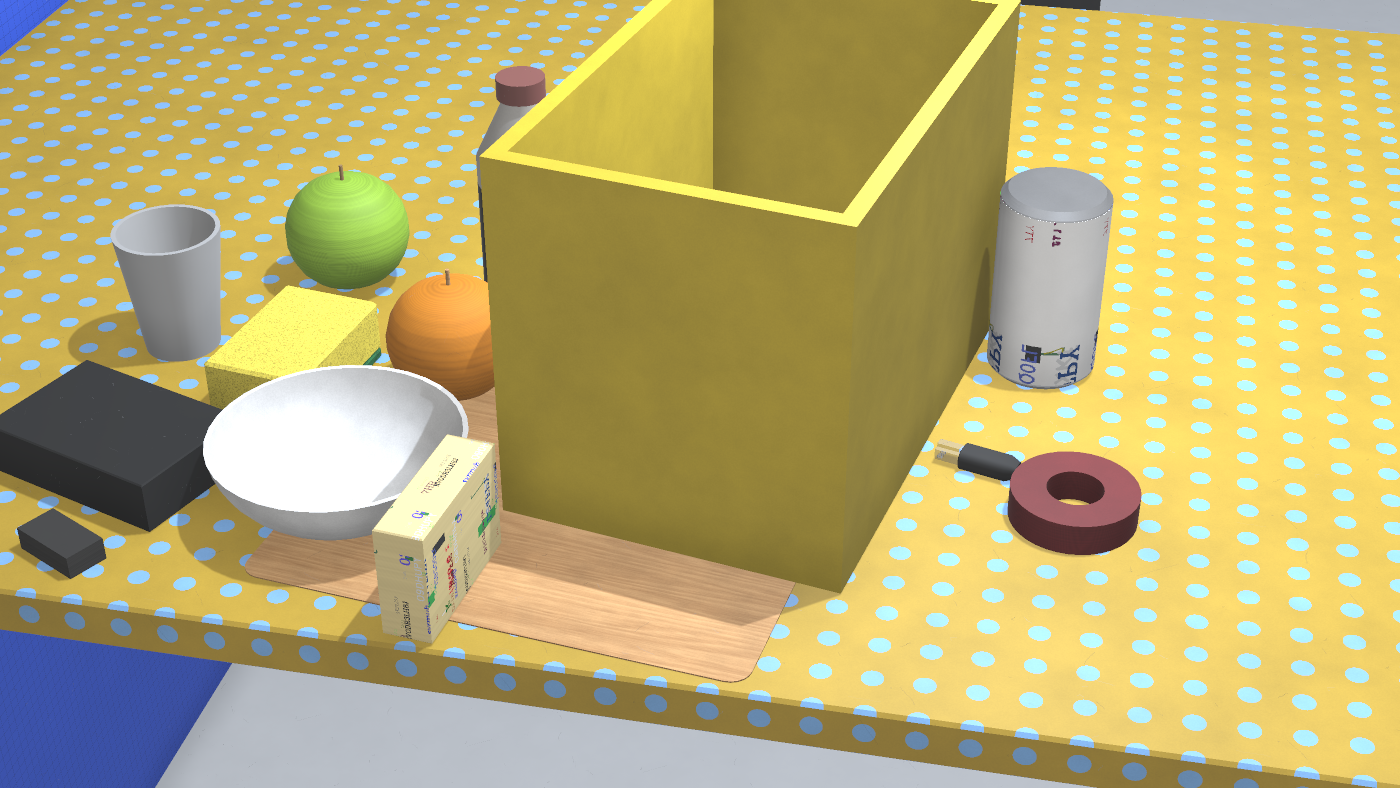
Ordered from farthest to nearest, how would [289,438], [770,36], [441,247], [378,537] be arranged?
[441,247], [770,36], [289,438], [378,537]

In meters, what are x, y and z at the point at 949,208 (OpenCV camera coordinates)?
(0.138, -0.103, 1.154)

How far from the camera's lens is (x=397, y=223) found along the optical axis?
1349mm

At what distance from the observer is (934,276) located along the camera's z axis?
1.154 metres

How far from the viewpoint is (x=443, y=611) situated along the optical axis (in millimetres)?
1075

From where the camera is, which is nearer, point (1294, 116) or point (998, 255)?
point (998, 255)

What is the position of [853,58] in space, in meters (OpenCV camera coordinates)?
(0.093, -0.204, 1.265)

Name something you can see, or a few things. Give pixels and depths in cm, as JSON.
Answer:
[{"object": "cup", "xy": [173, 279], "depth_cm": 126.1}, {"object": "bowl", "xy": [328, 447], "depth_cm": 120.4}]

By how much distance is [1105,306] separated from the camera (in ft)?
4.444

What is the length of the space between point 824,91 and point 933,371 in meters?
0.201

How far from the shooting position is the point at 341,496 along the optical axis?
1.171 metres

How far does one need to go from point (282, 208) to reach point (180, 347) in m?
0.207

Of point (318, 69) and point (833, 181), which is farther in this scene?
point (318, 69)

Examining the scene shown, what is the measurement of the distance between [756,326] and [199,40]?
0.857 metres

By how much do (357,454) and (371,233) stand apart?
189 millimetres

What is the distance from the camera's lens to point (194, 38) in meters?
1.725

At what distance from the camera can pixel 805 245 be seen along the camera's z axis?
3.278 feet

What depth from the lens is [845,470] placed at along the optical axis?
1.059 m
